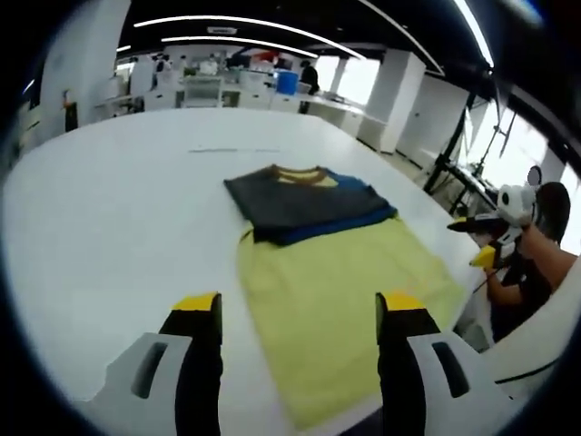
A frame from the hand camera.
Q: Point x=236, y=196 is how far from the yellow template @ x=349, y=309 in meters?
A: around 0.24 m
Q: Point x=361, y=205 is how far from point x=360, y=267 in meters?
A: around 0.15 m
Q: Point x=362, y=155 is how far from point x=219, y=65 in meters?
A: around 6.28 m
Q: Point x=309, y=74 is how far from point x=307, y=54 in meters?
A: around 2.84 m
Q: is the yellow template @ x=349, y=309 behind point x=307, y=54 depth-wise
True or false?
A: false
